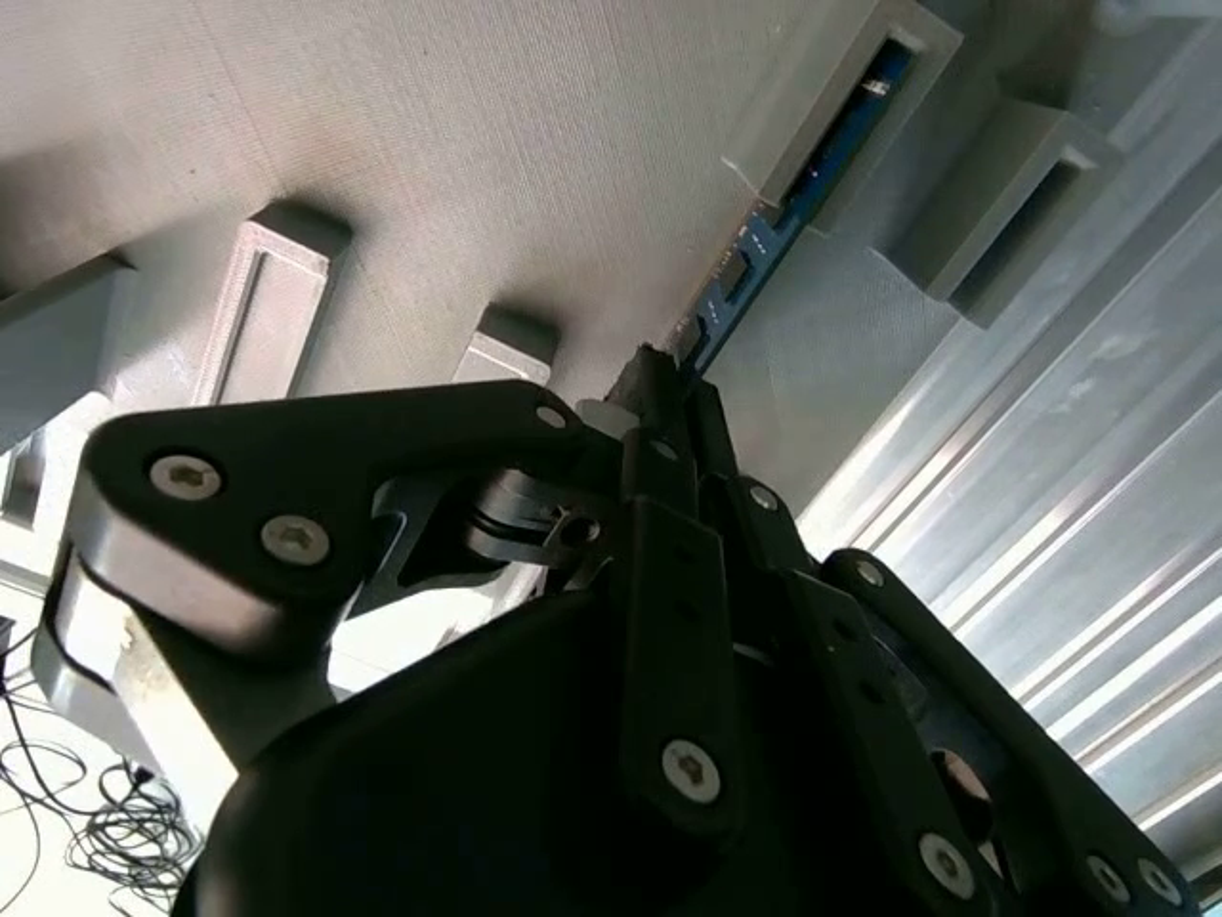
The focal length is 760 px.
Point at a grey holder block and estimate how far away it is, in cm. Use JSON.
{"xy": [1037, 167], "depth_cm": 12.4}
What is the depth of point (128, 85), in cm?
13.9
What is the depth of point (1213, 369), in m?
0.173
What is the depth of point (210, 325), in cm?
16.3
